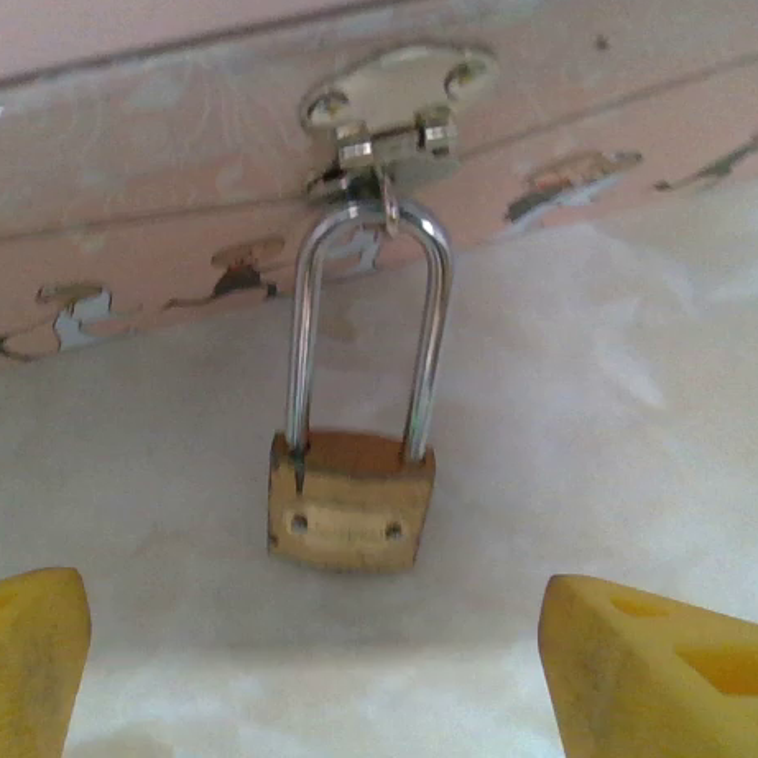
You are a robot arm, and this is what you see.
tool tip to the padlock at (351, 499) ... 2.7 cm.
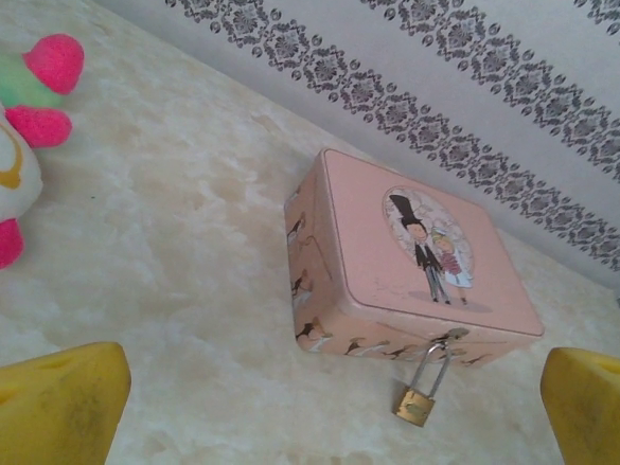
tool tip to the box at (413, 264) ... 28.9 cm.
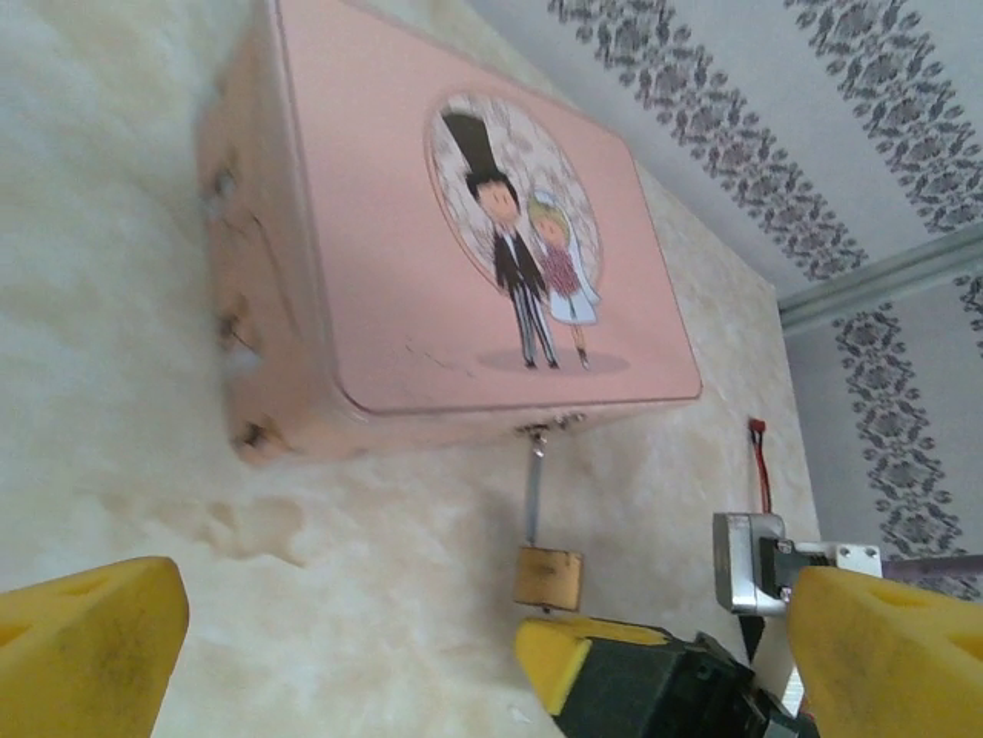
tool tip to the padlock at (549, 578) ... 19.4 cm.
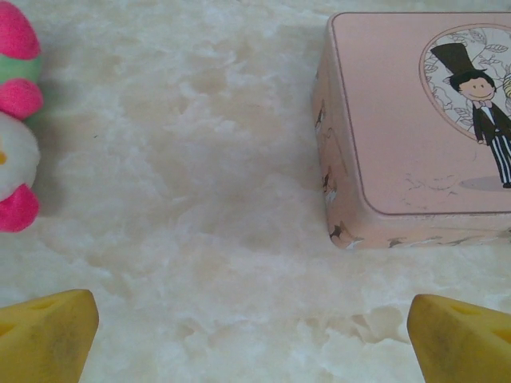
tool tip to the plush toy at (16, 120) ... 26.9 cm.
